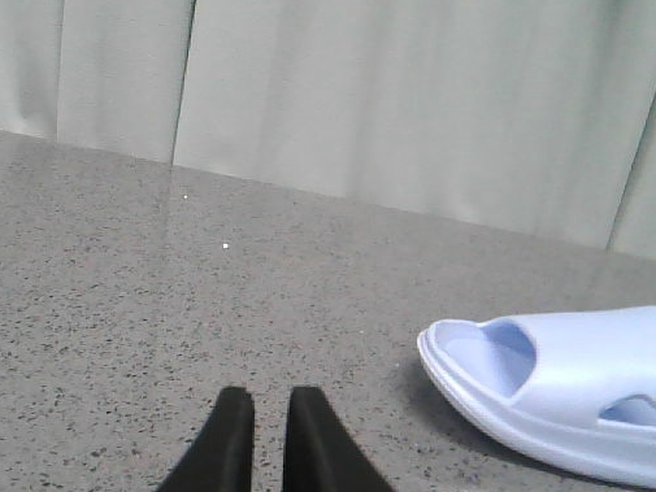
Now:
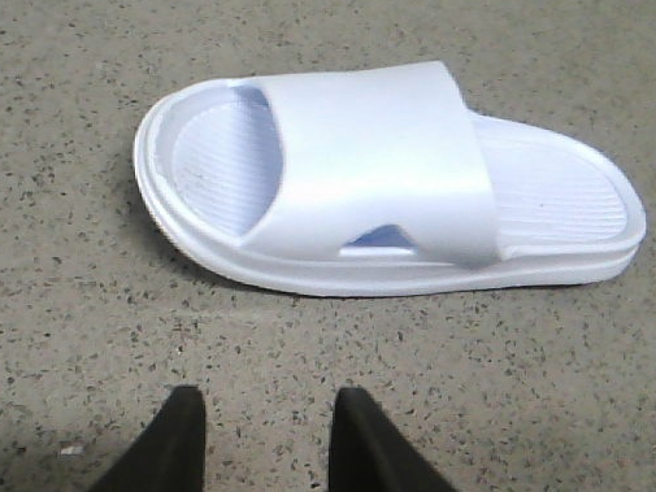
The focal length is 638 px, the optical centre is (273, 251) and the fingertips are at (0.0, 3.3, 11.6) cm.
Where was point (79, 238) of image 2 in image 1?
[376, 410]
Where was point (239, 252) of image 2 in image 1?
[510, 410]
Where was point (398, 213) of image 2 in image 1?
[644, 383]
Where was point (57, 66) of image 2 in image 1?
[349, 324]
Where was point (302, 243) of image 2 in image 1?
[562, 405]
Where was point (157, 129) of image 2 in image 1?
[434, 330]
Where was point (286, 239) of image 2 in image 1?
[549, 399]
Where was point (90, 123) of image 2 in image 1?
[374, 353]
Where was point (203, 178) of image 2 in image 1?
[470, 367]
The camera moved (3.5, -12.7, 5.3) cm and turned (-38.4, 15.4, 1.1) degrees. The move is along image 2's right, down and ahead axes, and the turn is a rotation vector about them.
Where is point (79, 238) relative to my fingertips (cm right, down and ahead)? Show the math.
In image 1: (376, 410)
Lens distortion: small
Corrected for the turn = (376, 410) rotated by (38.4, -15.4, -1.1) degrees = (196, -41)
Disparity in y = -41 - 238 = -279 px
Pixels from centre = -41 - 251 = -292 px
Depth = (focal length · move down - pixels from centre · move ahead) / disparity = (638 · (-12.7) - (-292) · 5.3) / (-279) = (-8102.6 - (-1547.6)) / (-279) = -6555 / (-279) = 23.5 cm
Right of the camera = (x - centre x) · depth / focal length = (79 - 273) · 23.5 / 638 = -7.1 cm
Down from the camera = (y - centre y) · depth / focal length = (238 - 251) · 23.5 / 638 = -0.5 cm
From the fingertips = (right, down, depth) - fingertips = (-7.1, -0.5, 23.5) - (0.0, 3.3, 11.6) = (-7.1, -3.8, 11.9) cm
Between the fingers? no
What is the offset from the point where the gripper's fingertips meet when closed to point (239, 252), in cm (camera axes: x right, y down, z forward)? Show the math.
In image 1: (510, 410)
Lens distortion: small
Corrected for the turn = (510, 410) rotated by (38.4, -15.4, -1.1) degrees = (330, -41)
Disparity in y = -41 - 252 = -293 px
Pixels from centre = -41 - 251 = -292 px
Depth = (focal length · move down - pixels from centre · move ahead) / disparity = (638 · (-12.7) - (-292) · 5.3) / (-293) = (-8102.6 - (-1547.6)) / (-293) = -6555 / (-293) = 22.4 cm
Right of the camera = (x - centre x) · depth / focal length = (239 - 273) · 22.4 / 638 = -1.2 cm
Down from the camera = (y - centre y) · depth / focal length = (252 - 251) · 22.4 / 638 = 0.0 cm
From the fingertips = (right, down, depth) - fingertips = (-1.2, 0.0, 22.4) - (0.0, 3.3, 11.6) = (-1.2, -3.3, 10.8) cm
Between the fingers? no
